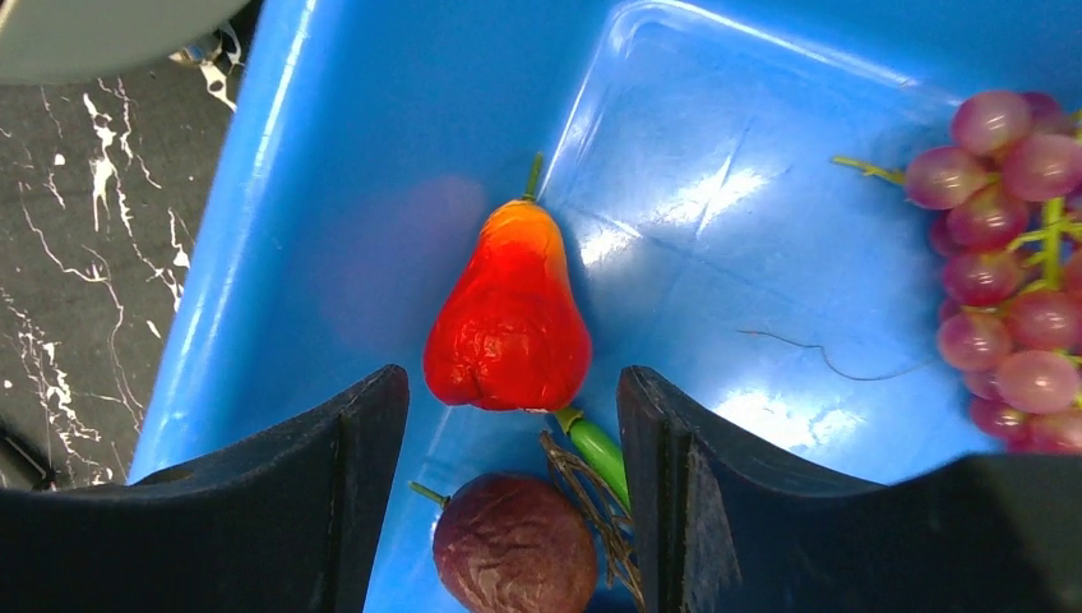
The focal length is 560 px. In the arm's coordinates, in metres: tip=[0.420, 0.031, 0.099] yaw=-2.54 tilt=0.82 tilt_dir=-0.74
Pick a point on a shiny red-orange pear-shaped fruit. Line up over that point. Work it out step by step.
Shiny red-orange pear-shaped fruit: pixel (508, 350)
Spot straight below the gripper: (530, 361)
Offset right in the image ≈ -0.006 m
Offset up in the image ≈ 0.004 m
Image right, in the arm's axes = (cos(yaw), sin(yaw)) = (cos(-2.54), sin(-2.54)) = (-0.824, -0.566)
Image up, in the arm's axes = (-sin(yaw), cos(yaw)) = (0.566, -0.824)
Move = offset right · image right + offset up · image up = -0.006 · (-0.824, -0.566) + 0.004 · (0.566, -0.824) = (0.007, 0.000) m
New position = tip + move = (0.420, 0.031) + (0.007, 0.000) = (0.427, 0.031) m
Distance to move = √(0.007² + 0.000²) = 0.007 m
Lined up already (within 0.02 m)? 0.007 < 0.02, so yes
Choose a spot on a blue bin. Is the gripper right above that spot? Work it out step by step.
Blue bin: pixel (689, 105)
Spot straight below the gripper: (530, 361)
Offset right in the image ≈ 0.049 m
Offset up in the image ≈ 0.089 m
Image right, in the arm's axes = (cos(yaw), sin(yaw)) = (cos(-2.54), sin(-2.54)) = (-0.824, -0.566)
Image up, in the arm's axes = (-sin(yaw), cos(yaw)) = (0.566, -0.824)
Move = offset right · image right + offset up · image up = 0.049 · (-0.824, -0.566) + 0.089 · (0.566, -0.824) = (0.010, -0.101) m
New position = tip + move = (0.420, 0.031) + (0.010, -0.101) = (0.430, -0.070) m
Distance to move = √(0.010² + (-0.101)²) = 0.101 m
Lined up (within 0.02 m)? 0.101 ≥ 0.02, so no
